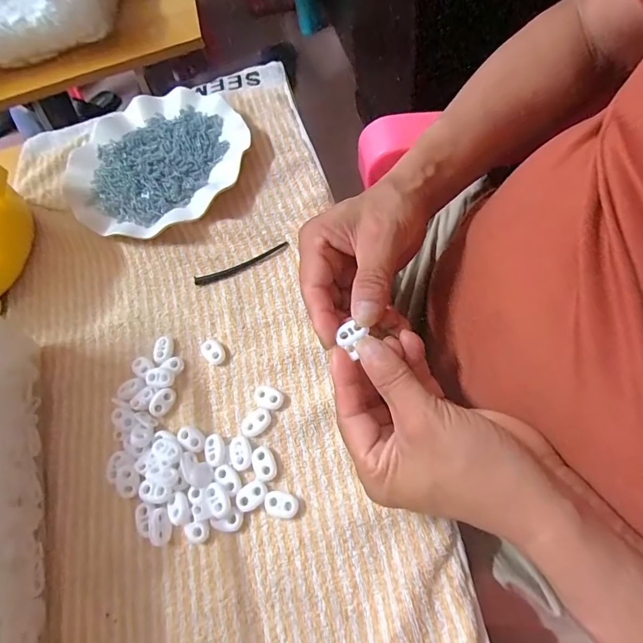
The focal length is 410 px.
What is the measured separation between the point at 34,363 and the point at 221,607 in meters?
0.232

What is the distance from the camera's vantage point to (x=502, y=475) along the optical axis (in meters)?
0.206

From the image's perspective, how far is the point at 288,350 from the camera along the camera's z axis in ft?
1.050

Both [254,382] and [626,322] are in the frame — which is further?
[254,382]

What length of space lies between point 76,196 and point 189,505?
1.005 ft

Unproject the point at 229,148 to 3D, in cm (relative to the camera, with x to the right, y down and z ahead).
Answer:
(-9.1, -17.1, 39.7)

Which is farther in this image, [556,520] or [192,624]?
[192,624]

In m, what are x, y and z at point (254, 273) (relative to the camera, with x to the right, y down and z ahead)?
(-0.058, -0.042, 0.354)

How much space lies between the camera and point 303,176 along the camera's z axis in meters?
0.392

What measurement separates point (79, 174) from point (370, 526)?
0.412 m

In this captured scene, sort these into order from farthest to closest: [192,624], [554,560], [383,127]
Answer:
1. [383,127]
2. [192,624]
3. [554,560]

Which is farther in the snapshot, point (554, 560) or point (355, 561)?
point (355, 561)

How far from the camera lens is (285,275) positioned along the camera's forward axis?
0.349m

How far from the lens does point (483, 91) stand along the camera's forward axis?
1.093 feet

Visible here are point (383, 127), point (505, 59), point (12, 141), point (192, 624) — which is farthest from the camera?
point (12, 141)

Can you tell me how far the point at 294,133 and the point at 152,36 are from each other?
0.333m

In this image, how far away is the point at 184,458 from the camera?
29.2 cm

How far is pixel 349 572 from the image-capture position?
0.263m

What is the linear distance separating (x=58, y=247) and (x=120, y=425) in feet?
0.690

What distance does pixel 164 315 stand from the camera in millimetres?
351

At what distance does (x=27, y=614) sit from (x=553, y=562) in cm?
30.0

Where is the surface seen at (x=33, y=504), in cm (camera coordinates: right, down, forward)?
(-19.5, 12.3, 28.0)

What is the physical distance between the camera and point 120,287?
1.220 ft
